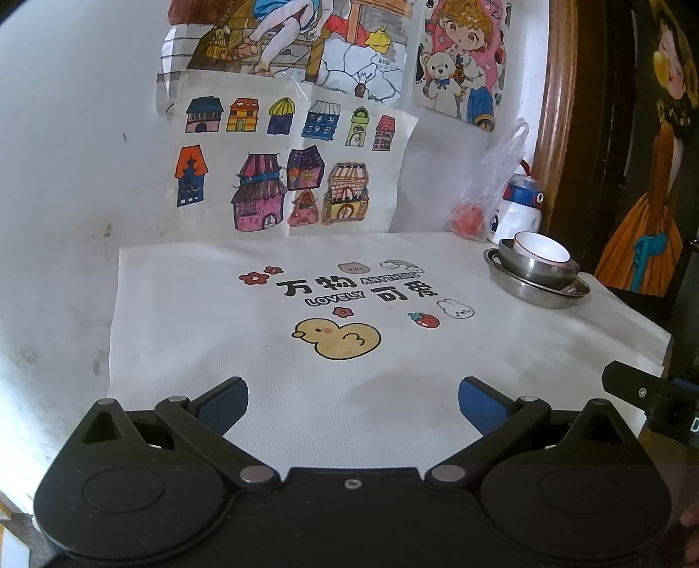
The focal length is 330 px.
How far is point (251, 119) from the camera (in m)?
0.37
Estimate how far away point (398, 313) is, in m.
0.32
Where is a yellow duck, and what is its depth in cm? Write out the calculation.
Location: (336, 337)
Edges: (292, 334), (378, 345)
Span in pixels = √((378 − 292)² + (345 − 334)²) = 87 px
Actual span ≈ 7.1 cm
Distance = focal length × actual span / span in pixels = 330 × 7.1 / 87 = 26.9 cm
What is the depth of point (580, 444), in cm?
5.9
